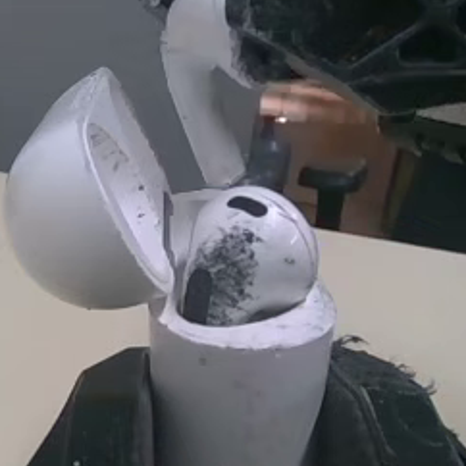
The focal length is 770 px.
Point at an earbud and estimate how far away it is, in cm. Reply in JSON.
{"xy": [251, 268], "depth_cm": 7.7}
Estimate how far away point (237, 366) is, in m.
0.07
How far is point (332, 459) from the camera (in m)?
0.08
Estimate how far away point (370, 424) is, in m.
0.07
